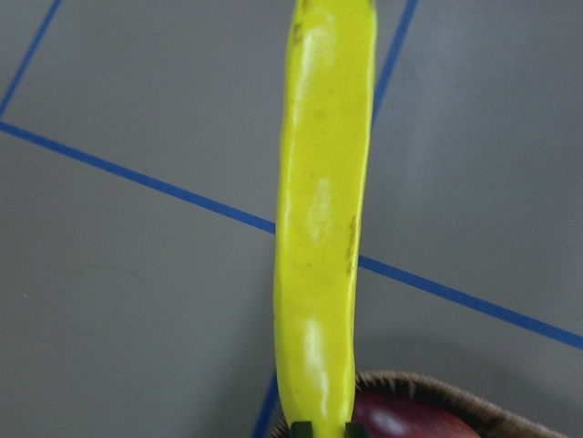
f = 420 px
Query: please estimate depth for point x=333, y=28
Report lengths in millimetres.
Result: Approximately 164 mm.
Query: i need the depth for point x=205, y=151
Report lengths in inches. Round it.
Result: Approximately 18 in.
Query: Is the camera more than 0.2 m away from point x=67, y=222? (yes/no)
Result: Yes.
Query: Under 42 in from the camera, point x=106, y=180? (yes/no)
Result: Yes.
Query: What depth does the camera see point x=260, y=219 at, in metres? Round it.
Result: Approximately 0.42 m.
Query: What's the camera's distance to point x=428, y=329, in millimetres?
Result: Approximately 371 mm.
